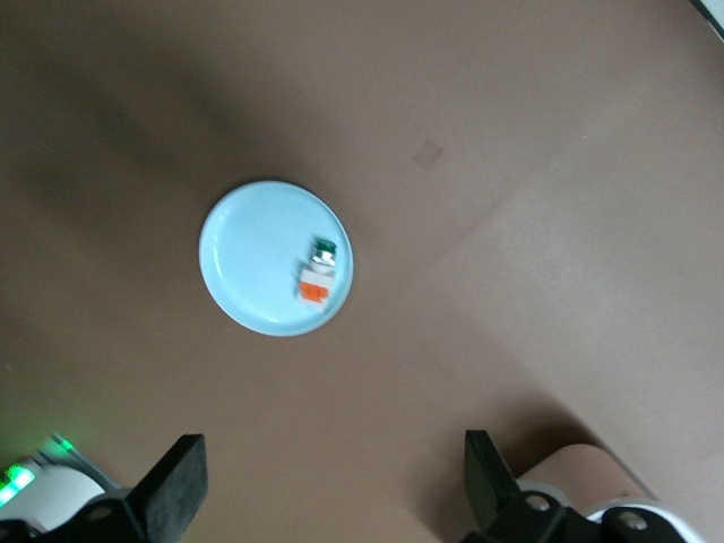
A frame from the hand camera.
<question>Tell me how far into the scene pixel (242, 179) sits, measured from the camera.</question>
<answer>51.0 centimeters</answer>
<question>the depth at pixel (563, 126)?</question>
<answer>46.3 centimeters</answer>
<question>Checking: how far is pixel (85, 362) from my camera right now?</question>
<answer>59.5 centimeters</answer>
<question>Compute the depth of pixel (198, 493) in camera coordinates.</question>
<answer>14.3 centimeters</answer>
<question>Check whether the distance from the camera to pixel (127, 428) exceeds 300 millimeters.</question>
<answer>yes</answer>
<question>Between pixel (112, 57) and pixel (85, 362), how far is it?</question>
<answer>39.3 centimeters</answer>
